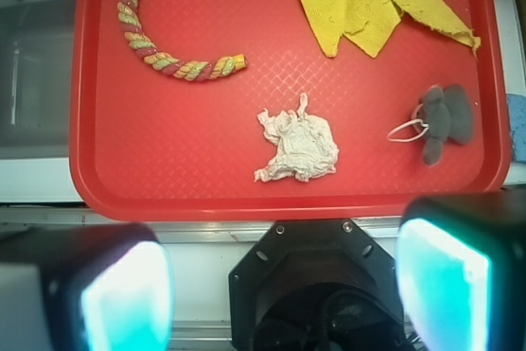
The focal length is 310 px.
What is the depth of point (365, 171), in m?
0.297
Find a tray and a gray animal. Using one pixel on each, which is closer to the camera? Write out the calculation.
Tray: at (188, 184), depth ≈ 29.4 cm
Gray animal: at (443, 119), depth ≈ 26.3 cm
Depths: 26.3 < 29.4
Closer: gray animal
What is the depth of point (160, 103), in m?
0.301
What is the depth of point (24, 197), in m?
0.295
